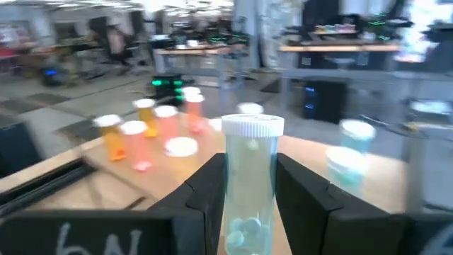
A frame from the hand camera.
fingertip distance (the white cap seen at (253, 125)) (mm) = 25
